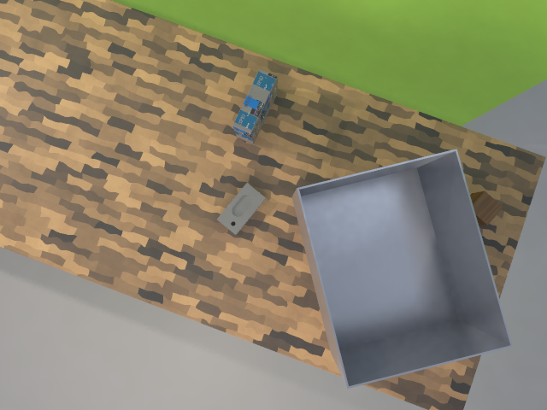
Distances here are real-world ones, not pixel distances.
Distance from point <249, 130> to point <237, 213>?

6 in

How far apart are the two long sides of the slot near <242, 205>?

1 in

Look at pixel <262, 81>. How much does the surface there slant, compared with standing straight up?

90 deg

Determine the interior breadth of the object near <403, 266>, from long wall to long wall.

10 in

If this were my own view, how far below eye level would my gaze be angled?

86 deg

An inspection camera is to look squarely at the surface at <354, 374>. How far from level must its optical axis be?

0 deg

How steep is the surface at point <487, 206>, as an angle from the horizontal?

0 deg

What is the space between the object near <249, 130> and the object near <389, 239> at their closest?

5 in

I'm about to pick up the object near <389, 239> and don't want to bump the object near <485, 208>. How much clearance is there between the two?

2 in

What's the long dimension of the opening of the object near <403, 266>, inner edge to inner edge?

12 in

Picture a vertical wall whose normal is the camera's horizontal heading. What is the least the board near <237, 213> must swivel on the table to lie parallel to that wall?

51 deg

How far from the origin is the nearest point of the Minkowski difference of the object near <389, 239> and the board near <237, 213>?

2 in

